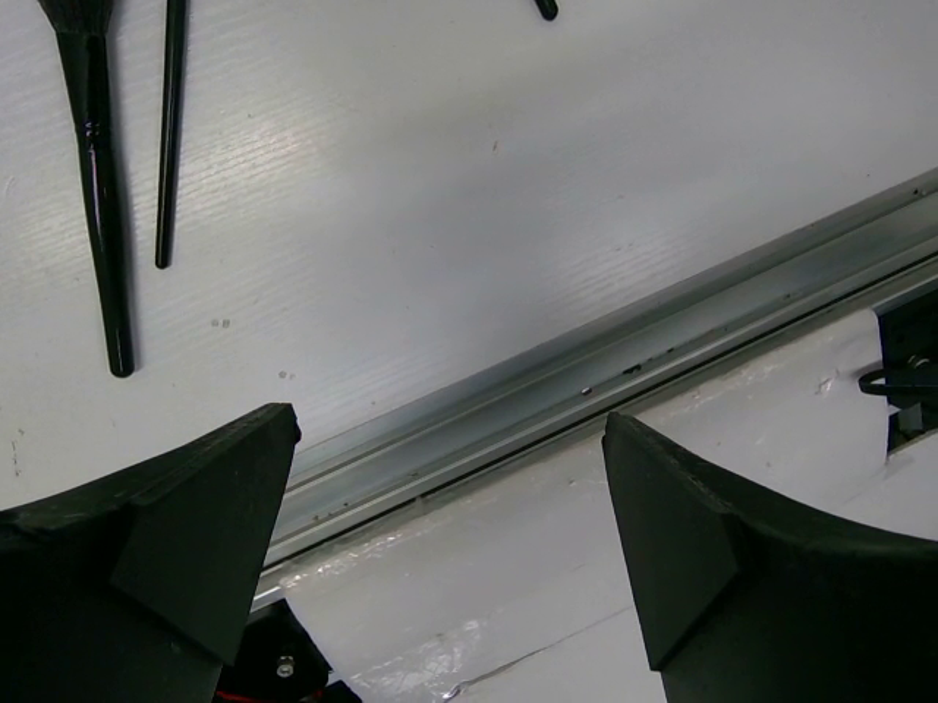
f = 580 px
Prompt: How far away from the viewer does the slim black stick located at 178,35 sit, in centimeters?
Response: 24.5cm

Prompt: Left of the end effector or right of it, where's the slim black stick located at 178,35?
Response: Left

